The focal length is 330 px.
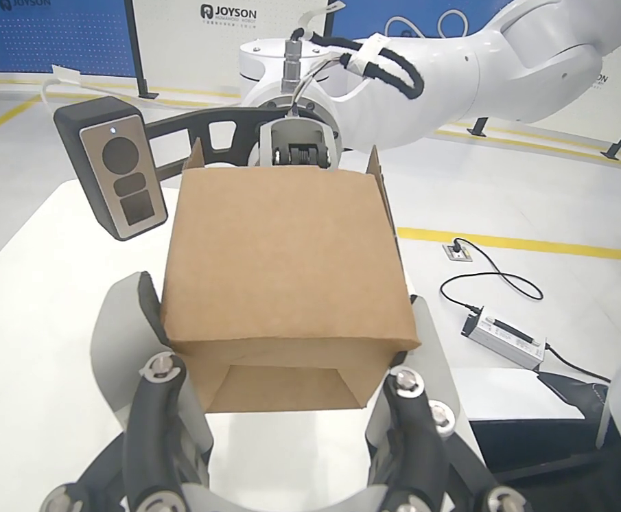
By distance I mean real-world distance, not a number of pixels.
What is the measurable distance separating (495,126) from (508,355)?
2.770 meters

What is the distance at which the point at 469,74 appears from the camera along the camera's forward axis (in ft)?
1.038

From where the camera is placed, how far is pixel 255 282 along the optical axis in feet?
0.341

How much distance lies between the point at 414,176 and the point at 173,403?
2.406 meters

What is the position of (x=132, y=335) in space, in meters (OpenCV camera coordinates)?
(-0.049, 0.021, 0.084)

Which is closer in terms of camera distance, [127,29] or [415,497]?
[415,497]

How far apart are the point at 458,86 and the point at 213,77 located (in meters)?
2.850

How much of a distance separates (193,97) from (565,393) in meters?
3.030

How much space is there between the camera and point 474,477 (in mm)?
75

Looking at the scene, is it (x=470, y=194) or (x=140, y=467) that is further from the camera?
(x=470, y=194)

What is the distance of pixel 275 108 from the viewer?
0.703 feet

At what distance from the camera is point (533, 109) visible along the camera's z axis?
359 mm

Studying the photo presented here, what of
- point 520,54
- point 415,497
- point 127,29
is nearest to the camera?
point 415,497

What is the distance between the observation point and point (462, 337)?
125.9cm

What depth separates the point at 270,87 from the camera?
0.232m

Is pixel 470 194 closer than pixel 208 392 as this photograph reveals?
No

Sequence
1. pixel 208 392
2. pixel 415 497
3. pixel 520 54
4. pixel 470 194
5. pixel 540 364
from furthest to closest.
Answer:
pixel 470 194, pixel 540 364, pixel 520 54, pixel 208 392, pixel 415 497

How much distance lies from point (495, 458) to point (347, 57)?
29.48 inches

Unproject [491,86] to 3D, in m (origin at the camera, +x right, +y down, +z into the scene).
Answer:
(0.169, -0.158, 0.330)

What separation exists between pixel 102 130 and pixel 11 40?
11.615 ft

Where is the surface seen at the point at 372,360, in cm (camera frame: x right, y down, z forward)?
(2.0, 3.4, 10.7)

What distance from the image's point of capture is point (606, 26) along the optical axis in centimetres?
32.3

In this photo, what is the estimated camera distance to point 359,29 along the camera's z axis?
8.400 feet
